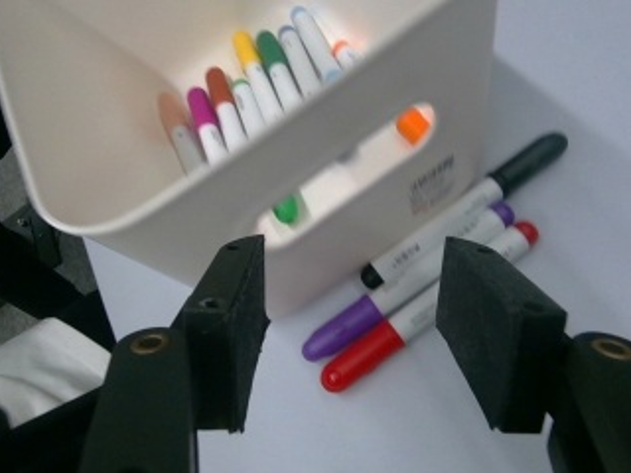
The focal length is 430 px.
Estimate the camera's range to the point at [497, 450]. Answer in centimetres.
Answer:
19.3
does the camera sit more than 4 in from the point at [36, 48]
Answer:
Yes.
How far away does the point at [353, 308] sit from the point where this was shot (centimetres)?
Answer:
22.6
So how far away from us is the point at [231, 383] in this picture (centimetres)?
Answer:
7.1
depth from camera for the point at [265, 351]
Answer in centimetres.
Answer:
24.5
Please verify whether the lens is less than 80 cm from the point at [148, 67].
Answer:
Yes.
